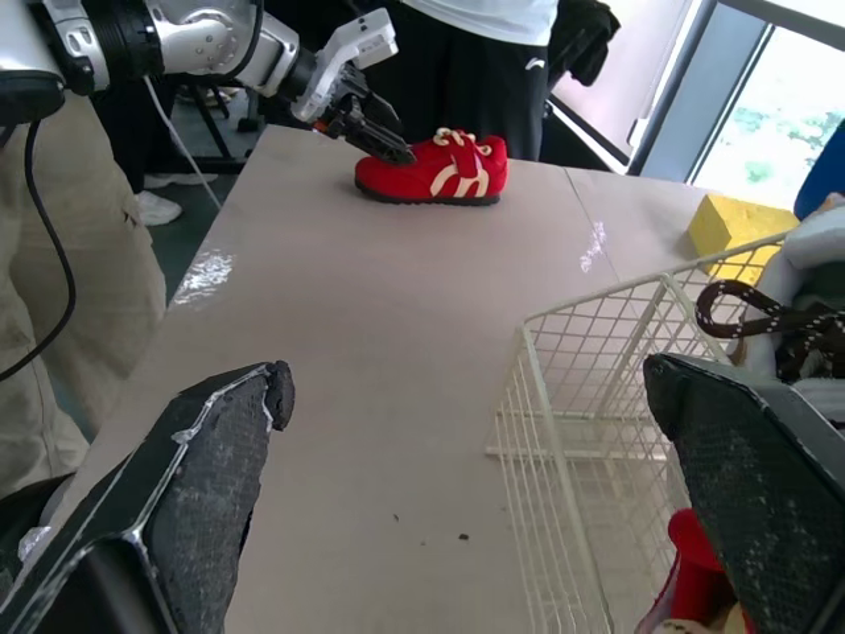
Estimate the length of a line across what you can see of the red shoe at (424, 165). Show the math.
Actual span ≈ 15.5 cm
Endpoints: (358, 163), (506, 168)
Span in pixels = √((506 - 358)² + (168 - 163)²) = 148 px
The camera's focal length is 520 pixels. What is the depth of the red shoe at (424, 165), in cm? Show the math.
Depth = focal length · actual span / span in pixels = 520 · 15.5 / 148 = 54.5 cm
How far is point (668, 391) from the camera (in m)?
0.10
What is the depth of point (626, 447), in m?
0.33
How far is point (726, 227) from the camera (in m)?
0.51
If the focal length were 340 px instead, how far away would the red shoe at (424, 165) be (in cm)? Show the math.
Depth = focal length · actual span / span in pixels = 340 · 15.5 / 148 = 35.6 cm
